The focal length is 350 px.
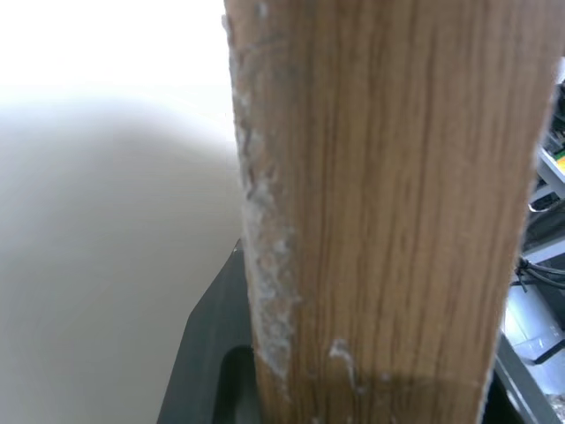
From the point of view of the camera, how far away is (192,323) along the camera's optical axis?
2.59 inches

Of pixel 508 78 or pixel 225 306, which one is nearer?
pixel 508 78

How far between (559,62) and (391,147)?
0.02 m

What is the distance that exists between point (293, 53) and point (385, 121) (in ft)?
0.05

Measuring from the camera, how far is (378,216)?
0.05 meters

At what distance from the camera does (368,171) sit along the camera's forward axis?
0.162 ft

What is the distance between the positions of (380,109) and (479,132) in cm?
1.4

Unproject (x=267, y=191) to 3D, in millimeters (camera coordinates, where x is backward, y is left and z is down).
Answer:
(-53, 2, -3)

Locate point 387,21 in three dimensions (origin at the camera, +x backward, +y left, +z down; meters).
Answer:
(-0.043, -0.013, -0.024)

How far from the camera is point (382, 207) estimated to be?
0.167 ft

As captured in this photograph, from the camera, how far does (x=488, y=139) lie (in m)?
0.05

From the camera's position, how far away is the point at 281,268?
0.06 m

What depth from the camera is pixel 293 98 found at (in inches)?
1.85

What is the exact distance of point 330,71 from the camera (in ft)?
0.15

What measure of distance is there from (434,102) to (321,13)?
0.061ft

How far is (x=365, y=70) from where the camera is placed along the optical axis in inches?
1.76

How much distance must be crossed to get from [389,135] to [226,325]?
44 millimetres

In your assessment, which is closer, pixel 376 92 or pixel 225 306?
pixel 376 92

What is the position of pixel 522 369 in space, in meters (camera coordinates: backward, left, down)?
(-0.068, -0.047, 0.031)
